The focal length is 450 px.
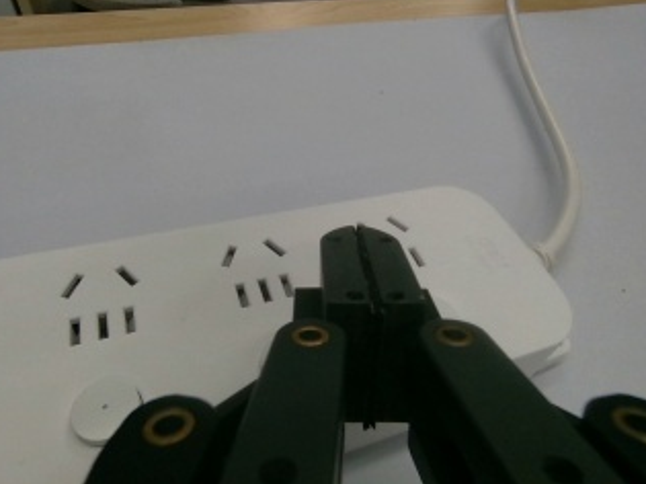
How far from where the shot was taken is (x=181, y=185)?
0.189m

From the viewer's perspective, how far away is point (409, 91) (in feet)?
0.870

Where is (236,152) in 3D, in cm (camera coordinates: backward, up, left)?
(-20.8, 4.2, 4.1)

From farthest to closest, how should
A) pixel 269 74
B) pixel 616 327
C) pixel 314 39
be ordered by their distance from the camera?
1. pixel 314 39
2. pixel 269 74
3. pixel 616 327

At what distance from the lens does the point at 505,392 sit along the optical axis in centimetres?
6.1

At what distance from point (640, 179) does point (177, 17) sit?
321mm

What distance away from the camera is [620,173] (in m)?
0.240

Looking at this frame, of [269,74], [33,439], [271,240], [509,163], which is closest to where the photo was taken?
[33,439]

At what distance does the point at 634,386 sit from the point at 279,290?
0.129m

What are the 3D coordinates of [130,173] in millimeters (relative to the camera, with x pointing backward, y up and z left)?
(-190, 30, 84)

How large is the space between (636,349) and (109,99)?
255 mm

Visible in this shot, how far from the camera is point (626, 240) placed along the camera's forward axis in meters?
0.204

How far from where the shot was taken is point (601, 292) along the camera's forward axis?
182 mm

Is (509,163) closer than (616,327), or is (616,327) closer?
(616,327)

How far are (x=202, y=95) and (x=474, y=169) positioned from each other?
0.147 metres

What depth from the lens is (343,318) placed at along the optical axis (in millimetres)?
82

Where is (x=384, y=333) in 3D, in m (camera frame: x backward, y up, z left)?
(-0.081, -0.016, -0.011)

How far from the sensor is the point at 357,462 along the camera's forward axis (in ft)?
0.400

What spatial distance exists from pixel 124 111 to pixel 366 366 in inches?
7.55

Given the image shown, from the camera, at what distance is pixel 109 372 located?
0.102 m

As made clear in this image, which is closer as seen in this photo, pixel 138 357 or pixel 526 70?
pixel 138 357

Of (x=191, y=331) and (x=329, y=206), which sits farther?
(x=329, y=206)

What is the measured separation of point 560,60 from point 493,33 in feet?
0.172
